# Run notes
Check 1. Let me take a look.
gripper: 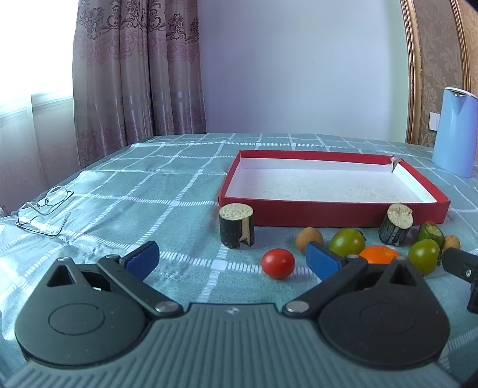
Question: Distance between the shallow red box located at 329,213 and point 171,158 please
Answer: Roughly 37.7cm.

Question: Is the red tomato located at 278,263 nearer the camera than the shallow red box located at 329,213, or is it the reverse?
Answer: It looks like the red tomato is nearer.

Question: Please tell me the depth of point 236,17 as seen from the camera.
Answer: Roughly 103.9cm.

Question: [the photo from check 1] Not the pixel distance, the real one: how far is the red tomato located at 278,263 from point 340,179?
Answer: Estimated: 23.7cm.

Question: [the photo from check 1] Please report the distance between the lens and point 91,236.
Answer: The camera is 22.3cm from point 91,236.

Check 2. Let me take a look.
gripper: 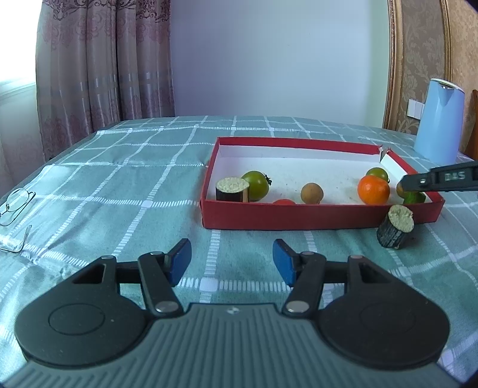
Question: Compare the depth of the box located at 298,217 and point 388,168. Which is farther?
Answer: Point 388,168 is farther.

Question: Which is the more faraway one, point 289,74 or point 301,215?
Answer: The farther one is point 289,74.

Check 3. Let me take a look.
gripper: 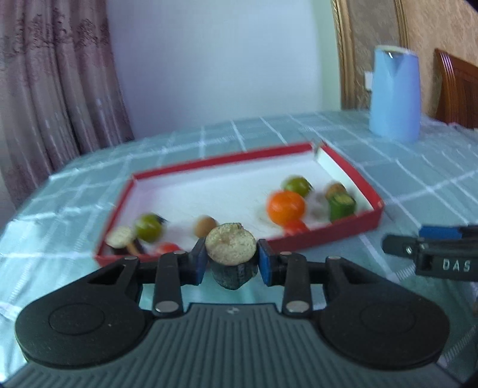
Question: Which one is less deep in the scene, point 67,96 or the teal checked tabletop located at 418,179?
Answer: The teal checked tabletop located at 418,179, it seems.

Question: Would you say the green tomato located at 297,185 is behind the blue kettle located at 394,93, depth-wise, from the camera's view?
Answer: nope

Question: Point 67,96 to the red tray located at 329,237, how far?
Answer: The distance is about 113.5cm.

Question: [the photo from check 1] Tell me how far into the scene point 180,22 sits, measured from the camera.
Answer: Depth: 101.6cm.

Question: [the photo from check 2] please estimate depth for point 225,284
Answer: That's 15.8cm.

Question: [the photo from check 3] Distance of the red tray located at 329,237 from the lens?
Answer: 20.1cm or so.

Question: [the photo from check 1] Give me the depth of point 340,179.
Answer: Looks like 34.1cm.

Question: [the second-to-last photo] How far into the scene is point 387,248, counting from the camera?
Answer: It's about 18.3cm away.

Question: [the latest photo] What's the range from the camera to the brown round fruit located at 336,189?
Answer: The camera is 25.2cm from the brown round fruit located at 336,189.

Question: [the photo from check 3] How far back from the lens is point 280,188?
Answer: The camera is 31.1cm from point 280,188.

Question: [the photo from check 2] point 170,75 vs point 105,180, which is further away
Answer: That's point 170,75.

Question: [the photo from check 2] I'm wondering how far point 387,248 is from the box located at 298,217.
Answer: 10.5cm or so.

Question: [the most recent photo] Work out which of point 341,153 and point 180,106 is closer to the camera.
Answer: Point 341,153 is closer.

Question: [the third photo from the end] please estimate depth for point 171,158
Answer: I'd estimate 49.3cm.

